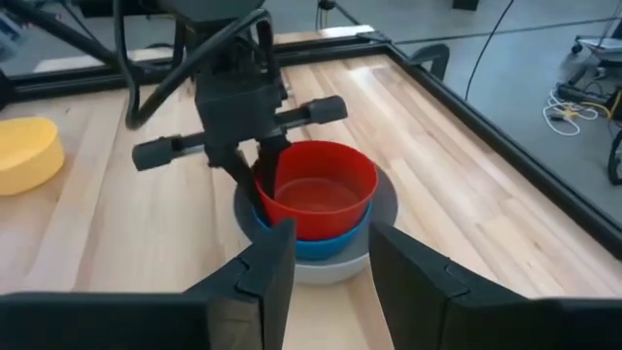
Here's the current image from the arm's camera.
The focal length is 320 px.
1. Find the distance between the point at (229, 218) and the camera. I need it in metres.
0.368 m.
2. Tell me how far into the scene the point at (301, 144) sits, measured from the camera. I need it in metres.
0.326 m.
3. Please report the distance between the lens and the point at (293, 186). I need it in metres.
0.340 m.
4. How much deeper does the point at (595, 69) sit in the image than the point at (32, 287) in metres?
2.547 m.
